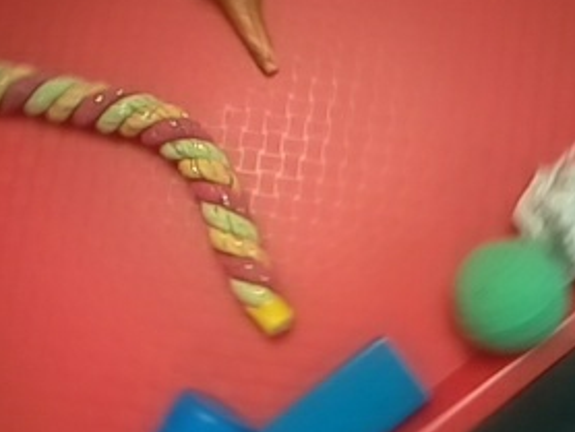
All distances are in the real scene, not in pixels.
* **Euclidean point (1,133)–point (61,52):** 42 millimeters.
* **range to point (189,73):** 290 millimeters.
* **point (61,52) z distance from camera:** 295 millimeters.
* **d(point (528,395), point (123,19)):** 222 millimeters.
